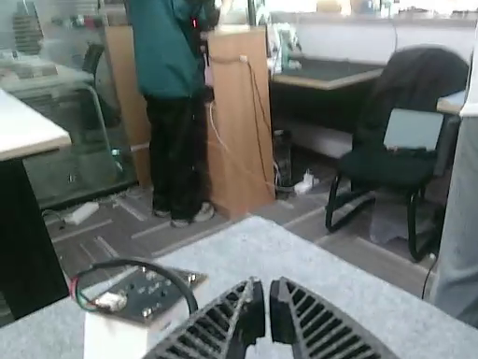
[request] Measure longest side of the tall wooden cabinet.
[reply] Around 0.80m, longest side.
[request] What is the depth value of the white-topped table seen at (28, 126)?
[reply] It's about 1.13m away.
